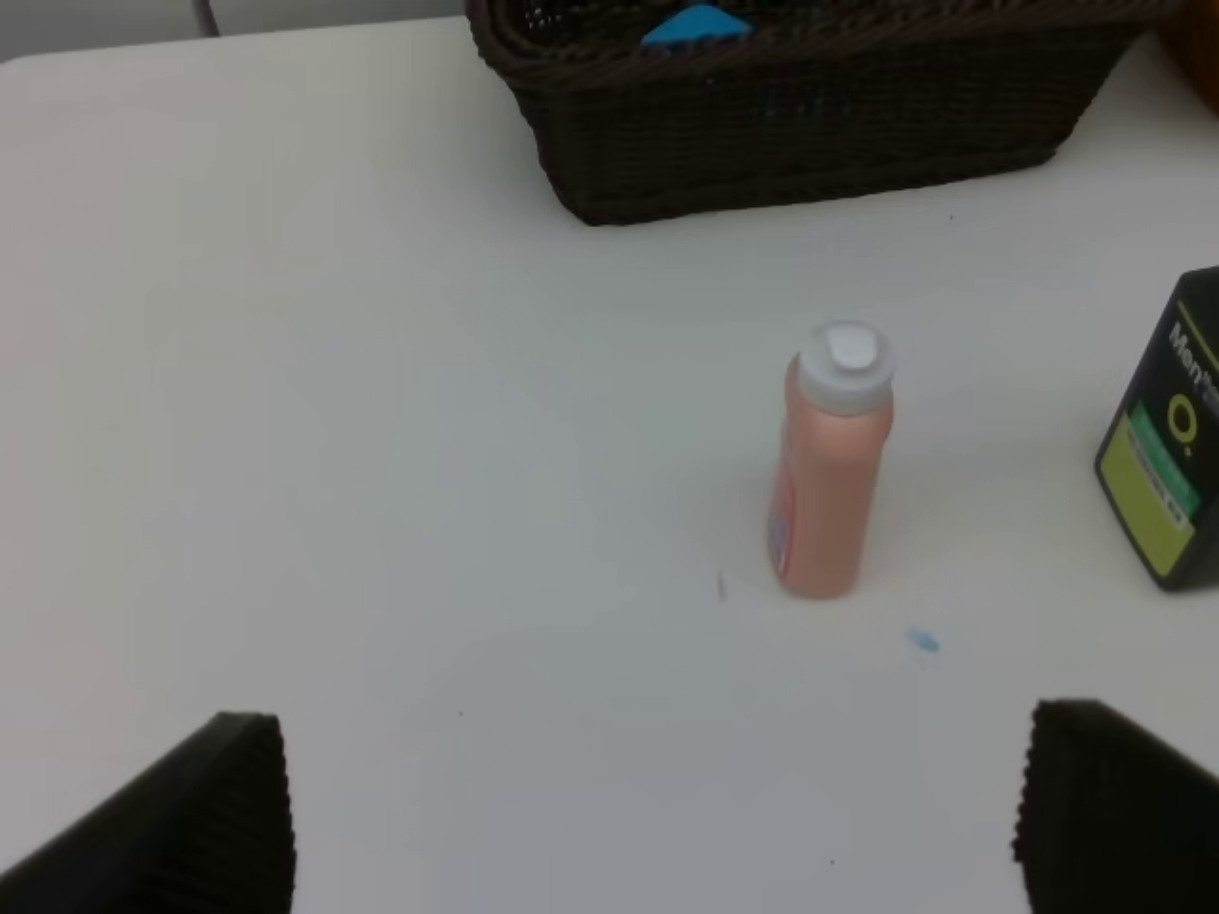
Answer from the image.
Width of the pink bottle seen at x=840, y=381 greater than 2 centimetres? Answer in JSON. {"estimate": true}
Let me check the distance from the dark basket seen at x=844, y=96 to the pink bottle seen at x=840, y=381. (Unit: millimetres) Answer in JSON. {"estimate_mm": 223}
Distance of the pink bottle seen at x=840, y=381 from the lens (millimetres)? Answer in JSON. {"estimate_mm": 341}
